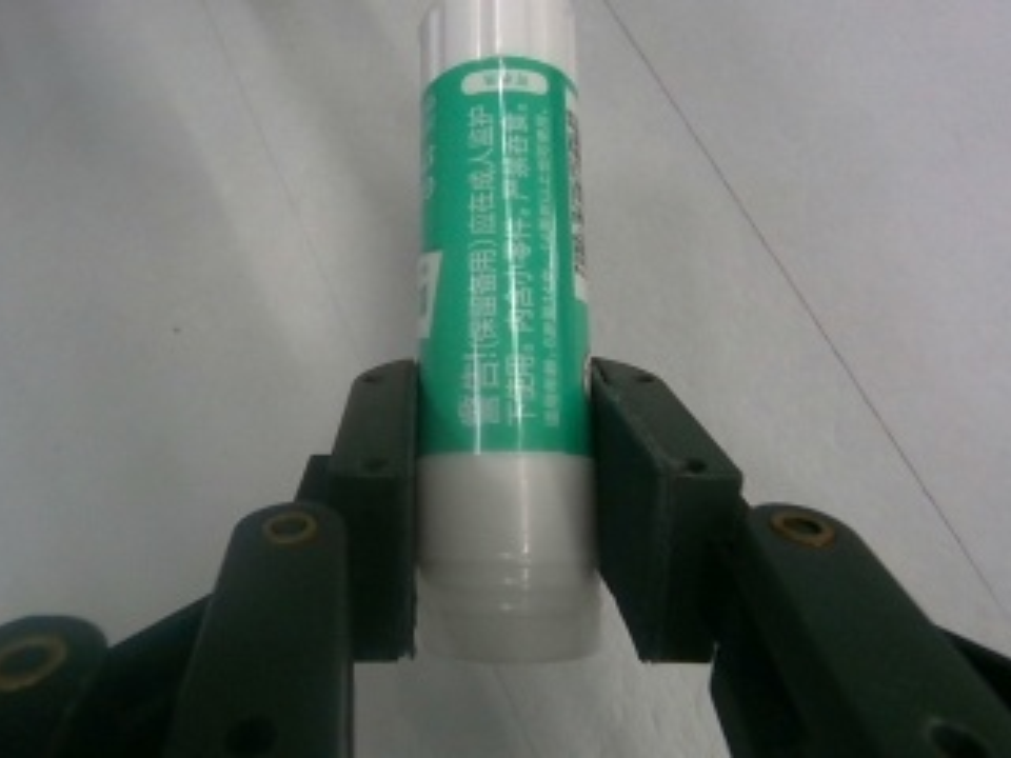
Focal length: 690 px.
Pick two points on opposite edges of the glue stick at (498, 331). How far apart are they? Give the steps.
True size ≈ 1.9 cm
Opposite edges: (421, 333), (585, 329)
Apparent size = √((585 - 421)² + (333 - 329)²) = 164 px
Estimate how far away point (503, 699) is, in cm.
12.8
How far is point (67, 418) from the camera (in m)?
0.146
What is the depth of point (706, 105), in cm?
15.9
